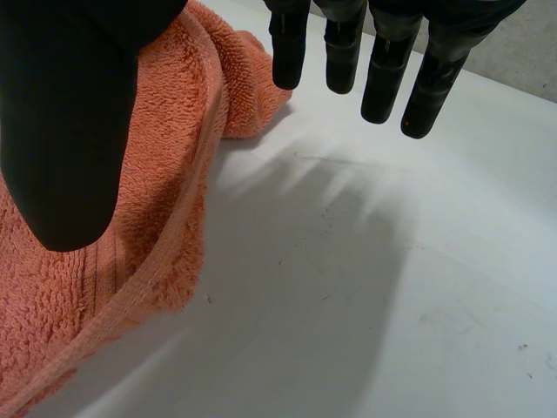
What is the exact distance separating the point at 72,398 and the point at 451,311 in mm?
148

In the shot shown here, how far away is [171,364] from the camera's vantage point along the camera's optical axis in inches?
4.34

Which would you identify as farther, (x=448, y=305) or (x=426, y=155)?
(x=426, y=155)

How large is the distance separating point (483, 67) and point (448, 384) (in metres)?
0.618

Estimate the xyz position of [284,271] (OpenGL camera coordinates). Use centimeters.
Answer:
(0.4, -2.8, -14.9)

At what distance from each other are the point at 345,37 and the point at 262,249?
0.097 metres

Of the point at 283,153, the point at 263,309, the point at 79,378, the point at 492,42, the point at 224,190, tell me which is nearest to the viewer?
the point at 79,378

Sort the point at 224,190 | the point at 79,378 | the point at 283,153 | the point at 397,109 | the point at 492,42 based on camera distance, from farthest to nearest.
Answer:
the point at 492,42
the point at 397,109
the point at 283,153
the point at 224,190
the point at 79,378

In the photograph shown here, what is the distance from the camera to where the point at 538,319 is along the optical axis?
0.161 m

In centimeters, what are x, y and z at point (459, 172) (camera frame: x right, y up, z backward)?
(14.1, 2.6, -26.1)

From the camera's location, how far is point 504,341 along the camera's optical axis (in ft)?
0.480

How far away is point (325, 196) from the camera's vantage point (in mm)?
199

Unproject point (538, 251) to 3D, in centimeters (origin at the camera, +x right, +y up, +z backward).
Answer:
(15.9, -2.7, -20.5)

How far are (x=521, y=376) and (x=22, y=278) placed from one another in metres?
0.193

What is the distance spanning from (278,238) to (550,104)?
0.585 meters

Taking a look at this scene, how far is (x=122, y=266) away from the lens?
0.127 meters

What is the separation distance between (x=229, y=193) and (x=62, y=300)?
0.298 feet

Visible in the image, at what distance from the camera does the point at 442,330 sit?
0.144 metres

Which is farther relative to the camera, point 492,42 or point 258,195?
point 492,42

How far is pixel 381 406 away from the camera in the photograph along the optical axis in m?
0.115

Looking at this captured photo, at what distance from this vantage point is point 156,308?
0.121m

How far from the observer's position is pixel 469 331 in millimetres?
147
